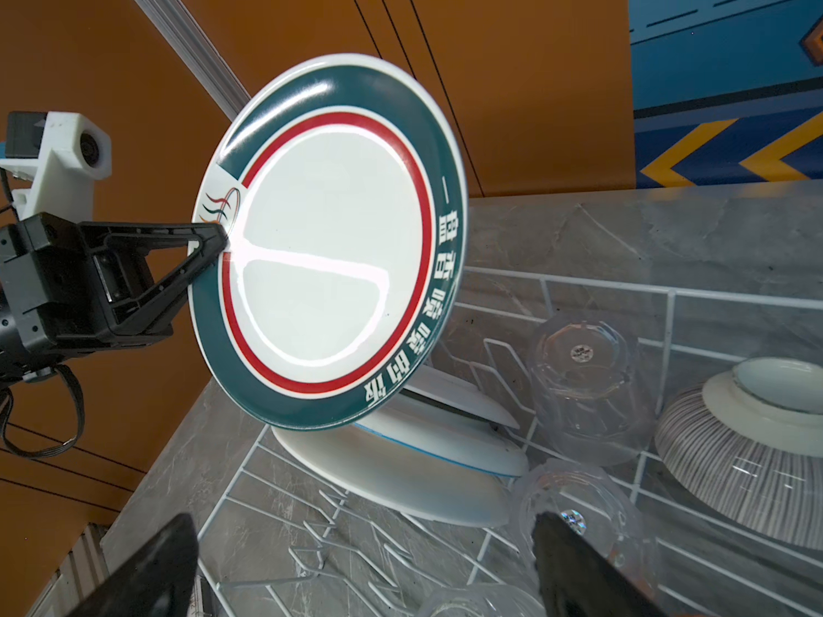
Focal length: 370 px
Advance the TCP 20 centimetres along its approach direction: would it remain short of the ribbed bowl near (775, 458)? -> No
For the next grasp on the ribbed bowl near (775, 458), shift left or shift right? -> Right
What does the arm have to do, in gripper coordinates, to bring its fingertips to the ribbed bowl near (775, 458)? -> Right by 22.0 centimetres; down by 6.2 centimetres; forward by 8.1 centimetres
